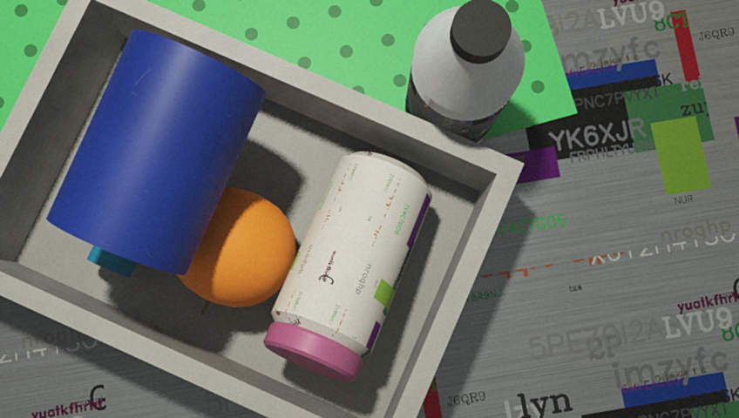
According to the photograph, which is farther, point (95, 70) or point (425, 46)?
point (95, 70)

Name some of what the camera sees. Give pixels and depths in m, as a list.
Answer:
- bottle [465, 69]: 0.423 m

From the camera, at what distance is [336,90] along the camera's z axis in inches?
19.46

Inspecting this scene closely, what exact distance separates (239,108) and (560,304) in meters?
0.27

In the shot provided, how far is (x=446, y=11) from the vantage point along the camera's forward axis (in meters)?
0.45

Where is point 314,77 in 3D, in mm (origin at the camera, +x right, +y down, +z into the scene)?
(-34, -81, 495)

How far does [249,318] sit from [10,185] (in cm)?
17.5

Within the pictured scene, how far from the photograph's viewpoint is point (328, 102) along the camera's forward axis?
1.628 ft

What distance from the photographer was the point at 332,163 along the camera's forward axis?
56.2 cm

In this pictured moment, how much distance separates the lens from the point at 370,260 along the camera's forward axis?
0.48m

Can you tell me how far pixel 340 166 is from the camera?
0.51 metres

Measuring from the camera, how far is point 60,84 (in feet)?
1.68

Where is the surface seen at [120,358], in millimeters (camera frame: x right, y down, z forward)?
(-170, 102, 549)

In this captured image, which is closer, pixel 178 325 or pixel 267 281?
pixel 267 281

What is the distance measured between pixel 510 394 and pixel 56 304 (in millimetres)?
299

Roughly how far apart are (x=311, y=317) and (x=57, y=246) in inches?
8.12

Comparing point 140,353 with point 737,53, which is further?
point 737,53

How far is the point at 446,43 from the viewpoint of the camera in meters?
0.42
